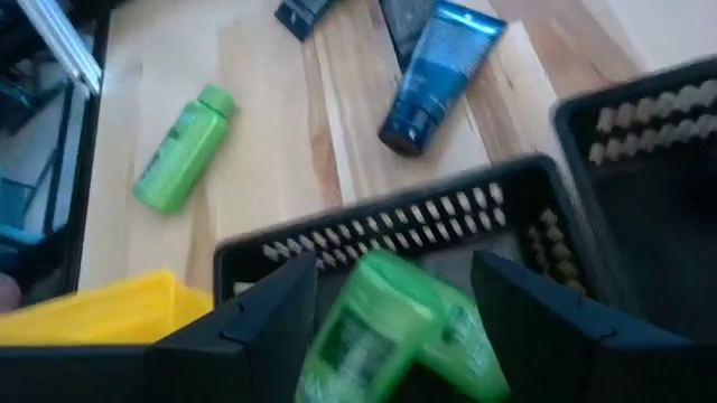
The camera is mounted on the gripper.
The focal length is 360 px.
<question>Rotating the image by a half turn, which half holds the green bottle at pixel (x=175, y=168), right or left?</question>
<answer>right</answer>
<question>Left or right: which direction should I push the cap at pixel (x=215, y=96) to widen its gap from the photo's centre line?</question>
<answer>left</answer>
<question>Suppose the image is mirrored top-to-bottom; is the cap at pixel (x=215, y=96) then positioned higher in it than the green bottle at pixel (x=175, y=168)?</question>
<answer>no</answer>
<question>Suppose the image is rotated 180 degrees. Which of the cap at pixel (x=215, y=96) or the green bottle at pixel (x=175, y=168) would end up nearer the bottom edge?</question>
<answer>the cap</answer>
